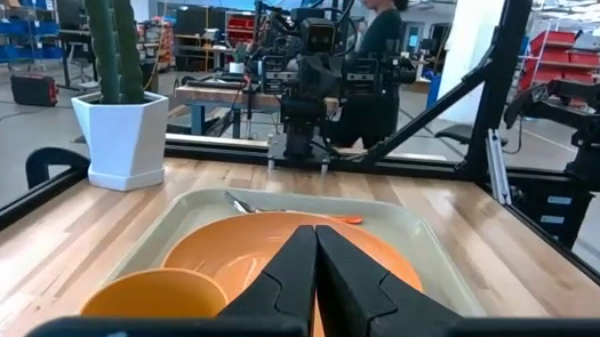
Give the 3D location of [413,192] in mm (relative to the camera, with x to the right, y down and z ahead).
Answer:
(207, 45, 688)

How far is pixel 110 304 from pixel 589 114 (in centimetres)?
89.3

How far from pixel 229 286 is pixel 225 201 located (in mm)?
215

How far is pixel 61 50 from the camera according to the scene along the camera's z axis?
5.08 m

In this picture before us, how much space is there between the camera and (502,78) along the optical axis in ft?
2.32

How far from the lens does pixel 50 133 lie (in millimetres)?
3682

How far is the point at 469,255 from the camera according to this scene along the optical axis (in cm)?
48.8

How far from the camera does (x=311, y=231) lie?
0.328ft

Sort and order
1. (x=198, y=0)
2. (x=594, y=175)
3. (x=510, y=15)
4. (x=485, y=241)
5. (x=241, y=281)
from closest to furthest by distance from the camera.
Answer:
1. (x=241, y=281)
2. (x=485, y=241)
3. (x=510, y=15)
4. (x=594, y=175)
5. (x=198, y=0)

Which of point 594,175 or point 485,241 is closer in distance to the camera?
point 485,241

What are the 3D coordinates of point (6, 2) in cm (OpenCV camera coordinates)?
(-366.8, -207.0, 447.0)

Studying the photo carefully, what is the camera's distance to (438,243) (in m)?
0.48

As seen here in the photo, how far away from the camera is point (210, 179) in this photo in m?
0.66

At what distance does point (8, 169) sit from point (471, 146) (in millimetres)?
3268

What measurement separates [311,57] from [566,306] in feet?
1.46

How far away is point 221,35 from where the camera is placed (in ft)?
15.30

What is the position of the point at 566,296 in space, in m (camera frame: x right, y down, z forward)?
(0.296, 0.143, 0.418)

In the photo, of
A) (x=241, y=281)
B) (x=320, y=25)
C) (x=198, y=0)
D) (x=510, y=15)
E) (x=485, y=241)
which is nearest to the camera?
(x=241, y=281)

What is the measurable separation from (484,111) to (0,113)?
5188 millimetres

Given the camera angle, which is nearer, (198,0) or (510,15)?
(510,15)

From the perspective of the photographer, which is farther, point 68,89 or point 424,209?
point 68,89

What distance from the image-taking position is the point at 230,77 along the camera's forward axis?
2127 millimetres

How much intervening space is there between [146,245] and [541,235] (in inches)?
21.62
